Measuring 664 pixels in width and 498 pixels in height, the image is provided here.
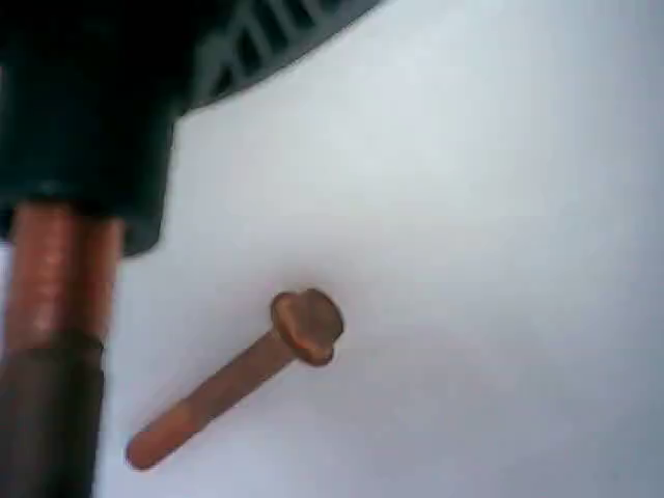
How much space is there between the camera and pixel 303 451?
20.7 centimetres

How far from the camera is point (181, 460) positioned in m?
0.204

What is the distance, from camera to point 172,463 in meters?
0.203

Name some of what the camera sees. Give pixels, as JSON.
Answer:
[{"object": "copper shaft", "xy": [51, 301]}, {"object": "black sleeve", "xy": [88, 126]}]

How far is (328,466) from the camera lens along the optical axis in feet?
0.673
